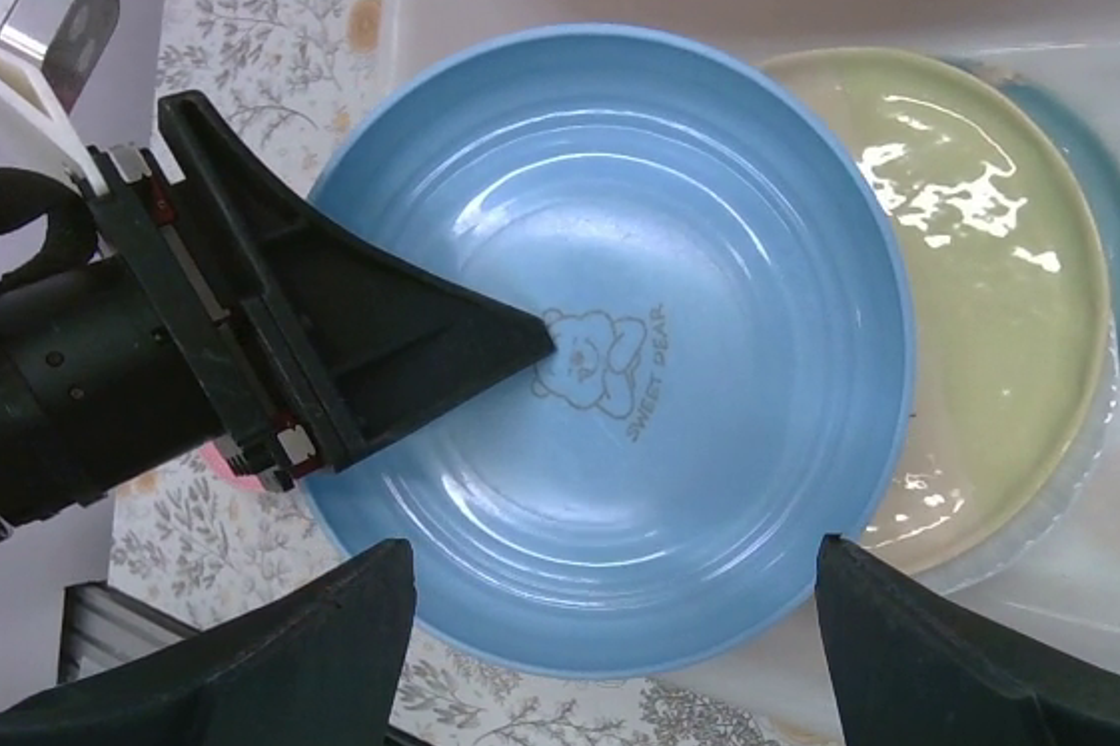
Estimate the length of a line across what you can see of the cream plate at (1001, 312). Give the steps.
Physical span ≈ 17.3 cm
Edge pixels: (912, 55), (1008, 522)
Span in the image = √((1008 - 912)² + (522 - 55)²) = 477 px
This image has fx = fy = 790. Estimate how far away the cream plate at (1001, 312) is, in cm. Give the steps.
Depth = focal length · physical span / span in the image = 790 · 17.3 / 477 = 28.7 cm
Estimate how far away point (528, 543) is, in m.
0.269
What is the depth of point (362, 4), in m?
0.526
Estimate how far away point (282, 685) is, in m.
0.092
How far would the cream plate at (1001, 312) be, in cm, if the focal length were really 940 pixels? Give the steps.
Depth = focal length · physical span / span in the image = 940 · 17.3 / 477 = 34.1 cm
